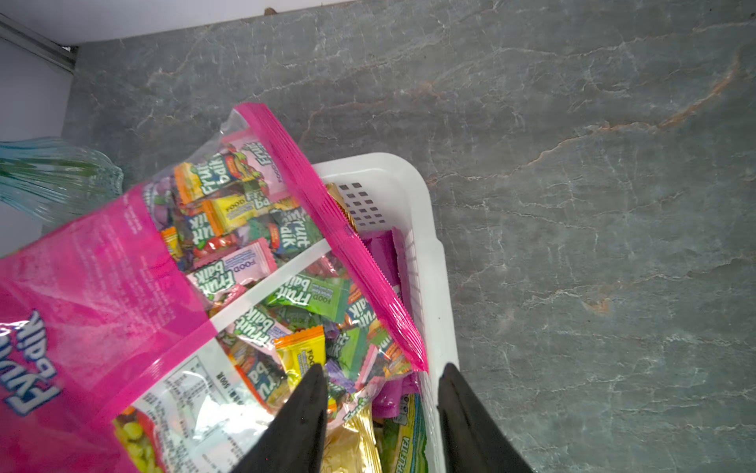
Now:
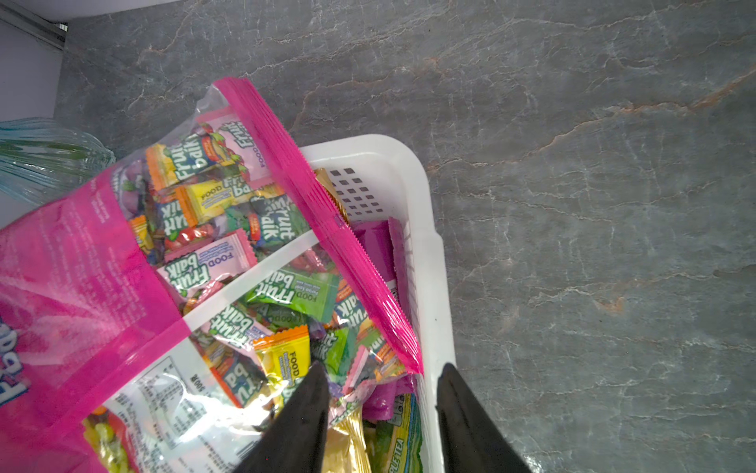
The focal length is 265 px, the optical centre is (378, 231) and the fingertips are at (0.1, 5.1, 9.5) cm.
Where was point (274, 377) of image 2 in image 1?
[293, 374]
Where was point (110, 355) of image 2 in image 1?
[140, 356]
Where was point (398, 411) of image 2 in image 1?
[403, 411]
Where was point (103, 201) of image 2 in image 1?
[136, 214]
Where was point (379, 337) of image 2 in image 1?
[387, 337]
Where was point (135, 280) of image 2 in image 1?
[165, 286]
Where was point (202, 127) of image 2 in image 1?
[226, 147]
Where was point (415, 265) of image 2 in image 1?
[419, 270]
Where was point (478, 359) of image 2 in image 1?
[477, 360]
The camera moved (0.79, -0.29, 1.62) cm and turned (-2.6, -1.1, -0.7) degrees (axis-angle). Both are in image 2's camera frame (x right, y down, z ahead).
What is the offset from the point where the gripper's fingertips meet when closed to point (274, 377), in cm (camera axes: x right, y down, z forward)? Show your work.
Same point in image 1: (293, 374)
Lens distortion: small
Without the rotation = (293, 374) rotated by (2.6, 1.1, 0.7) degrees = (299, 357)
Disparity in x = 299 - 274 = 25 px
Pixels from centre = 299 - 378 = -79 px
Depth = (focal length · move right - pixels from centre · move ahead) / disparity = (265 · 0.79 - (-79) · 1.62) / 25 = (209.35 - (-127.98)) / 25 = 337.33 / 25 = 13.5 cm
Right of the camera ≈ -5.3 cm
Down from the camera ≈ 7.0 cm
From the fingertips = (right, down, depth) - fingertips = (-5.3, 7.0, 13.5) - (0.1, 5.1, 9.5) = (-5.4, 1.9, 4.0) cm
Between the fingers? no
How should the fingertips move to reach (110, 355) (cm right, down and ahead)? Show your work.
Same point in image 1: (140, 356)
Lens distortion: small
Without the rotation = (140, 356) rotated by (2.6, 1.1, 0.7) degrees = (152, 337)
Disparity in x = 152 - 110 = 42 px
Pixels from centre = 152 - 378 = -226 px
Depth = (focal length · move right - pixels from centre · move ahead) / disparity = (265 · 0.79 - (-226) · 1.62) / 42 = (209.35 - (-366.12)) / 42 = 575.47 / 42 = 13.7 cm
Right of the camera ≈ -13.9 cm
Down from the camera ≈ 6.0 cm
From the fingertips = (right, down, depth) - fingertips = (-13.9, 6.0, 13.7) - (0.1, 5.1, 9.5) = (-14.0, 0.9, 4.2) cm
Between the fingers? no
